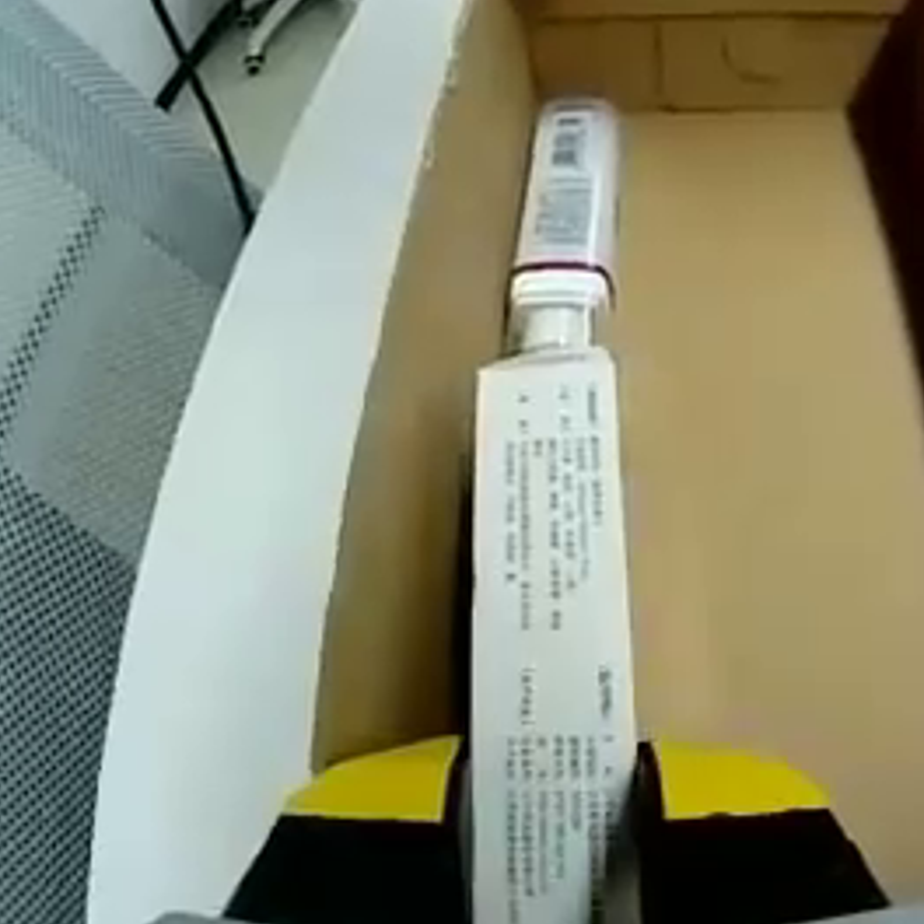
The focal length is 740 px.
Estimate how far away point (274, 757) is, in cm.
17.7
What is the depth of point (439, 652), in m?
0.140
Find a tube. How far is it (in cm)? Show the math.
Pixel: (568, 197)
Endpoints: (522, 223), (613, 229)
Size in the image = √((613 − 522)² + (229 − 223)²) = 91 px
Physical size ≈ 2.7 cm
Distance from the camera = focal length × physical size / size in the image = 740 × 2.7 / 91 = 22.0 cm
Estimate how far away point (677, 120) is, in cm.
26.7
